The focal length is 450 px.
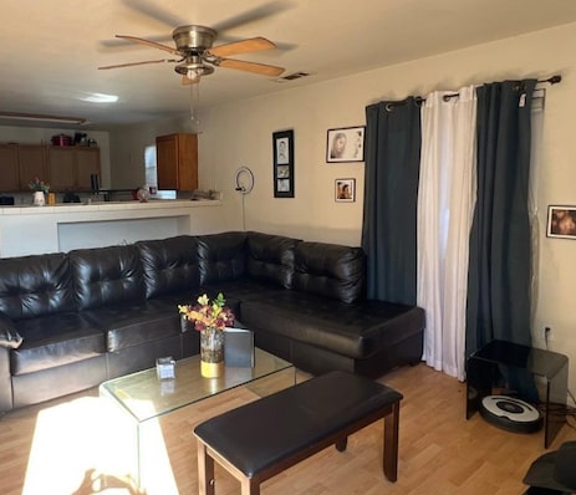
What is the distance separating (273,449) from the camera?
171 centimetres

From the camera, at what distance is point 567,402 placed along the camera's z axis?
2877 mm

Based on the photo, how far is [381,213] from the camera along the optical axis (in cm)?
374

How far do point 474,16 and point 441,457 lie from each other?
251 centimetres

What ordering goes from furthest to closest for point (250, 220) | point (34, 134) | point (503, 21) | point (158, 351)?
point (34, 134)
point (250, 220)
point (158, 351)
point (503, 21)

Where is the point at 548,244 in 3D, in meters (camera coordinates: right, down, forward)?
(1.73, -0.02, 2.89)

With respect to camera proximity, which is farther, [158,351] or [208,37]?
[158,351]

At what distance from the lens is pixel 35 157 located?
7.23 meters

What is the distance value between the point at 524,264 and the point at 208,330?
2068mm

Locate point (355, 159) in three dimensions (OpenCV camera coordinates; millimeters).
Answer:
(621, -808, 4044)

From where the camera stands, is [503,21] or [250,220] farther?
[250,220]

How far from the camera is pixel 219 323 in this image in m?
2.57

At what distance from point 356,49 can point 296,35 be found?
547 mm

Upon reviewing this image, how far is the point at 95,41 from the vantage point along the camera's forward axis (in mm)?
2981

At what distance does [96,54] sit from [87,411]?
2.48 metres

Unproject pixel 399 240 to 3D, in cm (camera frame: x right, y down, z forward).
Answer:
(93, -6, 364)

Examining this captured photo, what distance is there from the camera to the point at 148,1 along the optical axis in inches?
90.7

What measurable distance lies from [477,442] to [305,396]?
1.16 m

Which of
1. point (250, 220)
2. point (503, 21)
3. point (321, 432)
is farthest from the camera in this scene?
point (250, 220)

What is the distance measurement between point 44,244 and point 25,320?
57.2 inches

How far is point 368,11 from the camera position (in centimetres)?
247

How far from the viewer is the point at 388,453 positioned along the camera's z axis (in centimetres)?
220
